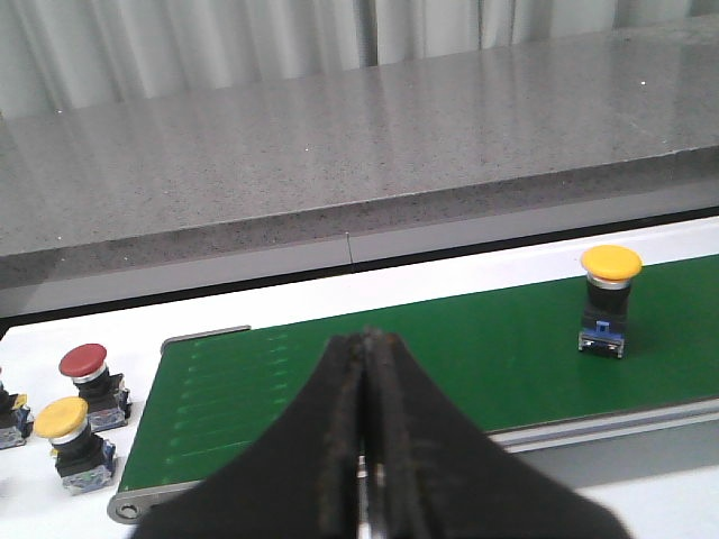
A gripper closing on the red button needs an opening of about 0.035 metres.
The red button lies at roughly 0.471 metres from the camera.
